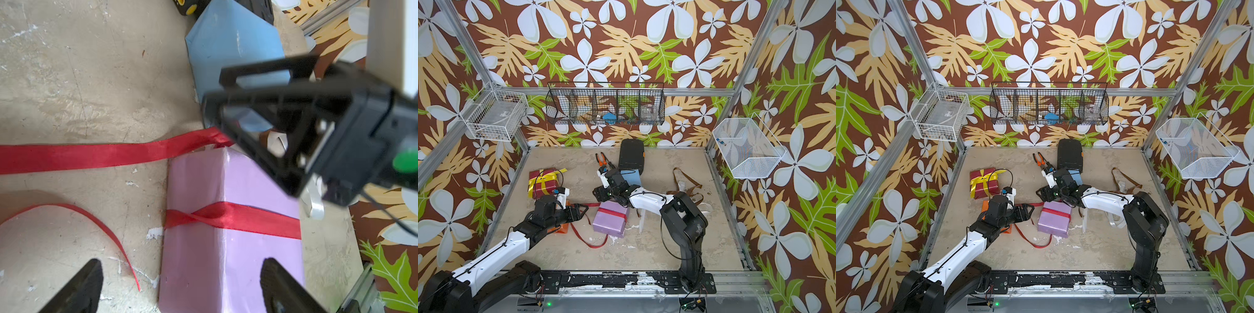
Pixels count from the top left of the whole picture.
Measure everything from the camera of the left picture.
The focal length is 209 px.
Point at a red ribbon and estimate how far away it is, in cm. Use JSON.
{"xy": [235, 219], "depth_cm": 16.6}
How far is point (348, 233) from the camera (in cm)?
55.9
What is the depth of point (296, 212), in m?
0.230
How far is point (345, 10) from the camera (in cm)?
66.4
